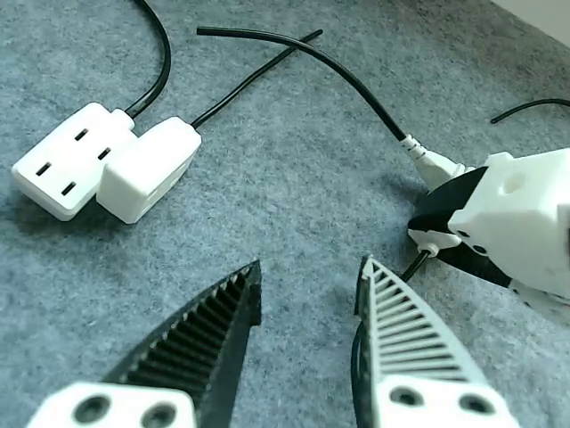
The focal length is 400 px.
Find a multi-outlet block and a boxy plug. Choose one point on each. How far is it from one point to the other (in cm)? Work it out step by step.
Multi-outlet block: at (62, 160), depth: about 16.8 cm
Boxy plug: at (147, 170), depth: about 16.5 cm
Difference across the image: about 3.6 cm
Depth difference = 16.8 - 16.5 = 0.3 cm
Distance = sqrt(difference across the image^2 + depth difference^2) = sqrt(3.6^2 + 0.3^2) = 3.6 cm
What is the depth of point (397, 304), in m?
0.107
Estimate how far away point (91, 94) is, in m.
0.208
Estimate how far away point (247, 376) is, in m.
0.178
